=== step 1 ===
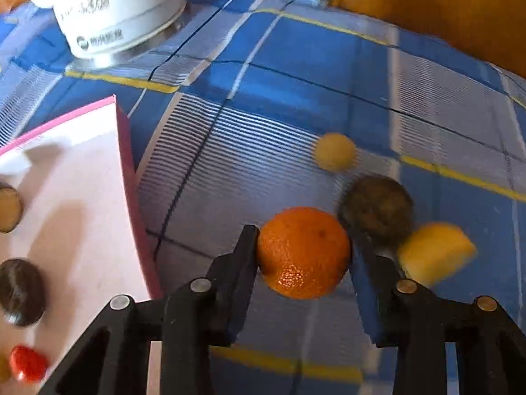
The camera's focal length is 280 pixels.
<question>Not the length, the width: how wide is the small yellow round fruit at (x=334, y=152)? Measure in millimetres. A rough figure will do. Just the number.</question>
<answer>30</answer>
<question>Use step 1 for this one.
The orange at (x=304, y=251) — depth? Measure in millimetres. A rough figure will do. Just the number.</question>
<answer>90</answer>
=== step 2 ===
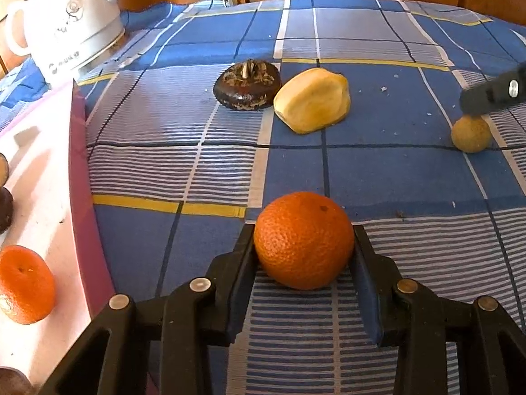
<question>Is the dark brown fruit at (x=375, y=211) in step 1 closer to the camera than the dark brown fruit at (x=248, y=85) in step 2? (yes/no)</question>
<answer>Yes.</answer>
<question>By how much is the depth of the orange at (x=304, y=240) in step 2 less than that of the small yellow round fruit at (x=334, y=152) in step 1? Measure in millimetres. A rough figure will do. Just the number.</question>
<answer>83</answer>
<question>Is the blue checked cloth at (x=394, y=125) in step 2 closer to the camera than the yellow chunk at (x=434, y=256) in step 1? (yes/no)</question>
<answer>No.</answer>
